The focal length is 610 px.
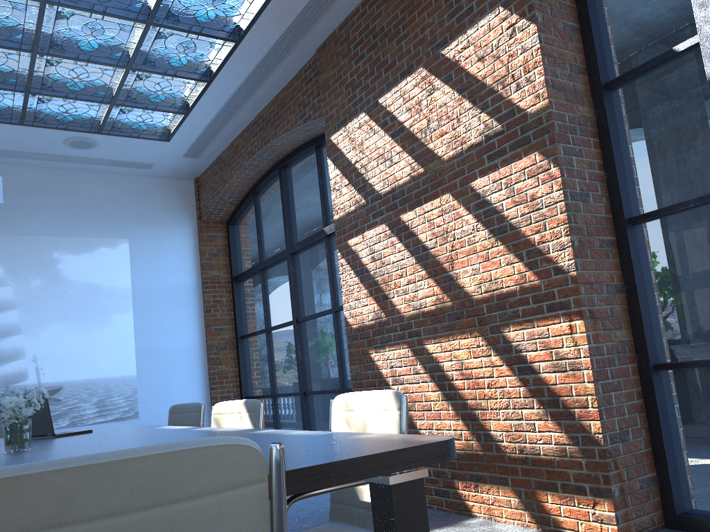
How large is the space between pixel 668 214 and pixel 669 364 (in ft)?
2.66

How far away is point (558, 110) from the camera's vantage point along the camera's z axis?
136 inches

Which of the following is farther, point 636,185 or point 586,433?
point 636,185

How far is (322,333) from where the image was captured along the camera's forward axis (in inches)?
262

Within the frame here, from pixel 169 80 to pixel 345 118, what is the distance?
76.5 inches

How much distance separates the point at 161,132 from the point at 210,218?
66.7 inches

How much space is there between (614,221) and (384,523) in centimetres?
266

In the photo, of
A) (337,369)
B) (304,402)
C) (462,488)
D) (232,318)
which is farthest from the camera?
(232,318)

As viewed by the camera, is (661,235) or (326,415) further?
(326,415)

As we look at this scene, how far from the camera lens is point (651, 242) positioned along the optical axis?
3.44 metres

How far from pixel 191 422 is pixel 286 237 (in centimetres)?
302

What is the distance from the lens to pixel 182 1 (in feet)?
15.7

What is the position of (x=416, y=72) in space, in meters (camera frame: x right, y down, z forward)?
(0.44, -1.57, 4.42)

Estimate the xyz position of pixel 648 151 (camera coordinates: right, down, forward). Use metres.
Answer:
(1.64, -0.78, 3.44)

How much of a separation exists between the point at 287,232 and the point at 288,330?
1173 mm

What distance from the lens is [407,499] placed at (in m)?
1.51

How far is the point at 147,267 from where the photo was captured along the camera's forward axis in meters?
8.20

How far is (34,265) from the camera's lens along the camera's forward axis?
24.5 feet

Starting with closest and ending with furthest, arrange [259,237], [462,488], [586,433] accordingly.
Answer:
[586,433] < [462,488] < [259,237]

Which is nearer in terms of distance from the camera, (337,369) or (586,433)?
(586,433)

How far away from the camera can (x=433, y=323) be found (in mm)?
4314

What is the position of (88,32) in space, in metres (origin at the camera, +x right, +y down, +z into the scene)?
(-2.19, -2.13, 5.05)

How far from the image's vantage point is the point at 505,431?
375cm
